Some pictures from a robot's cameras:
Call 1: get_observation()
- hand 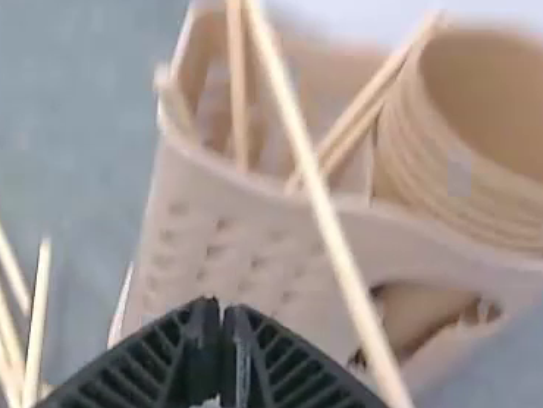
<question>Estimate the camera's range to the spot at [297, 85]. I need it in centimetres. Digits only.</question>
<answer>25.1</answer>
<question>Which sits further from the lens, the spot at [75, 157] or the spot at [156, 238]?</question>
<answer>spot at [75, 157]</answer>
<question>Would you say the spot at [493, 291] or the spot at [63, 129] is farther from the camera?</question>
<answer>spot at [63, 129]</answer>
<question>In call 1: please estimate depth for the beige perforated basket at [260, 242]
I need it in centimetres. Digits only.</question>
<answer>21.1</answer>
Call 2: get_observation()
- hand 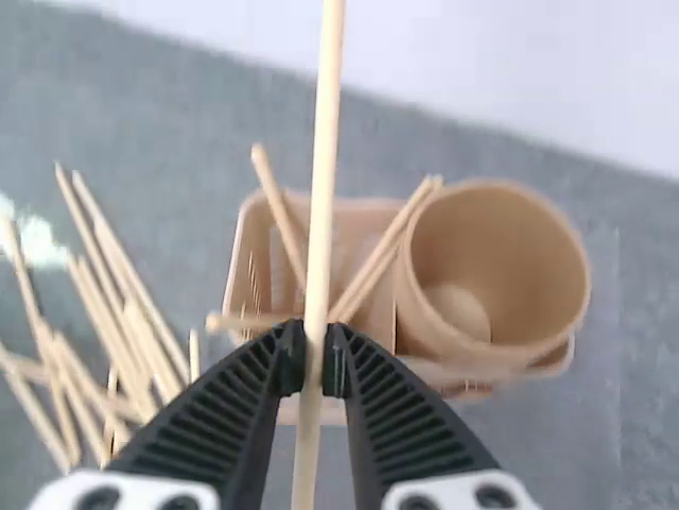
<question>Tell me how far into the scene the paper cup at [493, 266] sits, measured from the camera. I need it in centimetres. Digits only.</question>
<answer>24.0</answer>
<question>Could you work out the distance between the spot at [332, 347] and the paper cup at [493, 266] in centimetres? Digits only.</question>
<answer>14.1</answer>
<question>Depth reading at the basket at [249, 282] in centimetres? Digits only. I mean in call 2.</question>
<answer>22.7</answer>
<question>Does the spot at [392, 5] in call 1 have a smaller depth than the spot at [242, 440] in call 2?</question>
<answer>Nope</answer>
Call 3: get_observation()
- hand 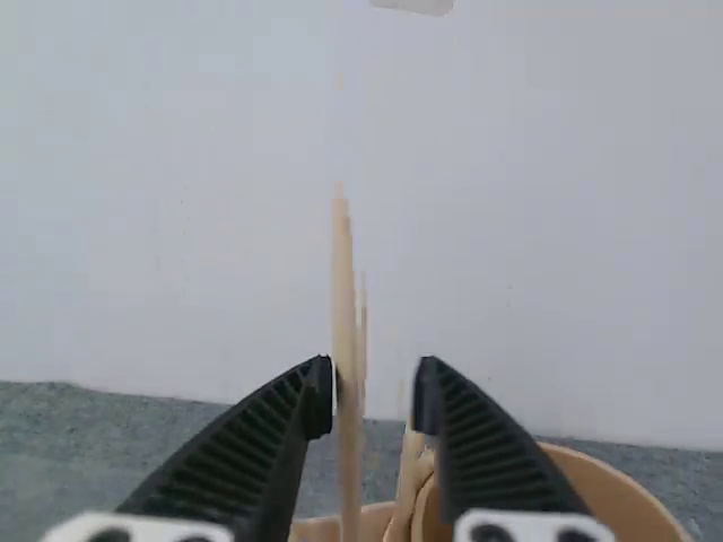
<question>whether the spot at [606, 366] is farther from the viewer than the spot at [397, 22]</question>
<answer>Yep</answer>
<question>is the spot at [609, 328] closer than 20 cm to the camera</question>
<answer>Nope</answer>
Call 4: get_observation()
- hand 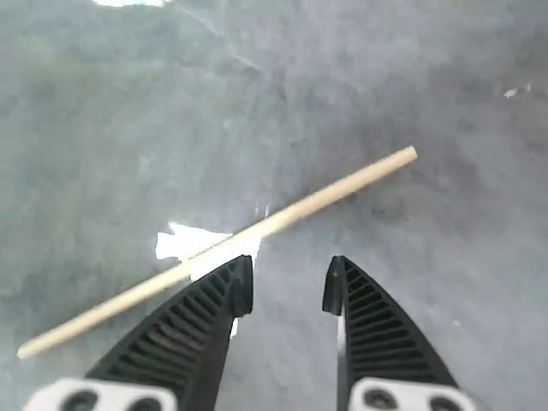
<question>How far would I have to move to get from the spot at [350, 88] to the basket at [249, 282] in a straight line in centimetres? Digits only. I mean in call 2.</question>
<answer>30.8</answer>
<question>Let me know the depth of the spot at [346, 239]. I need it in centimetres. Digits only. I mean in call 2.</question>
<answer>25.4</answer>
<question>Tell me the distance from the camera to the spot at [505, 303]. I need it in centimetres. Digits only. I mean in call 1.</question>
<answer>22.1</answer>
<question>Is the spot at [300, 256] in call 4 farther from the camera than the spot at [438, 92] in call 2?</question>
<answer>Nope</answer>
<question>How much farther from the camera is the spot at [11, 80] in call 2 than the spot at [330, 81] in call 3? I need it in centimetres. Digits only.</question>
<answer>6.8</answer>
